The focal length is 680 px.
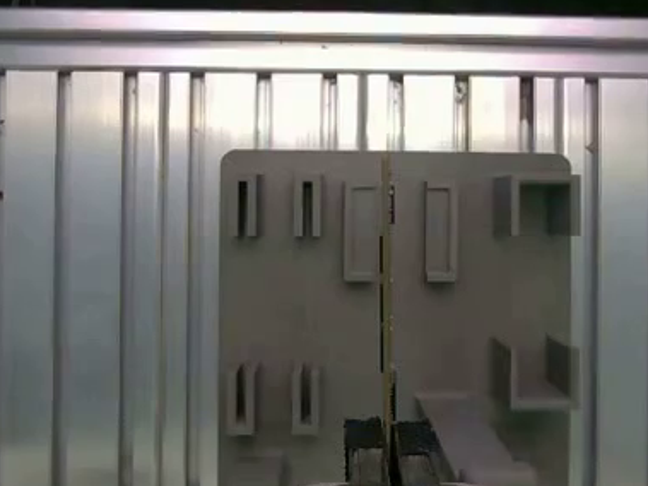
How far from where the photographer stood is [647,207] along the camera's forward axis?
15.88 inches

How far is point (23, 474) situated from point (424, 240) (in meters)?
0.277

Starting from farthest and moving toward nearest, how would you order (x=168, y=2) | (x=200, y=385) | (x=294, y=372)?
(x=168, y=2) → (x=200, y=385) → (x=294, y=372)

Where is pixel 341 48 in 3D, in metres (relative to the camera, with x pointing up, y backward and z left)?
(0.118, -0.403, -0.010)

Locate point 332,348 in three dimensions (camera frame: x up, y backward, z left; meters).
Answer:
(-0.061, -0.402, -0.005)

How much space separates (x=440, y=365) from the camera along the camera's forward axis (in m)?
0.402

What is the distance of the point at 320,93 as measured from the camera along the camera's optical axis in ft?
1.323

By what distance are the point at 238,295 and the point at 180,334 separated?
44 millimetres

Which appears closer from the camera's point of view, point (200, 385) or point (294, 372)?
point (294, 372)

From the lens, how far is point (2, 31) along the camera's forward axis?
0.402 meters

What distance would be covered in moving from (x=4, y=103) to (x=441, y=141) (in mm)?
266

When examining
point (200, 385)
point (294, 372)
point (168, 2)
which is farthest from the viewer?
point (168, 2)

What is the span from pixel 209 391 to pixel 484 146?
8.68 inches

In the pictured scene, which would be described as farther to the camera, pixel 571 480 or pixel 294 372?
pixel 571 480

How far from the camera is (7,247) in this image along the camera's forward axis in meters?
0.410

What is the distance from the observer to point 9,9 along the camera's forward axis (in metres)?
0.400

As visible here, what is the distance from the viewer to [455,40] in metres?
0.401

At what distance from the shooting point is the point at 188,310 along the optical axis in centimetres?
41.2

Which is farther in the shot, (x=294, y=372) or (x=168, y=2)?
(x=168, y=2)

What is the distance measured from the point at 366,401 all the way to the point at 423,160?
0.145 metres

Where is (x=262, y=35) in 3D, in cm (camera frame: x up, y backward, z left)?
(12.5, -40.1, 3.7)

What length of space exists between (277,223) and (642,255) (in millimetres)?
221

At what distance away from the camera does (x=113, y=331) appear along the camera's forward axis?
0.412 metres
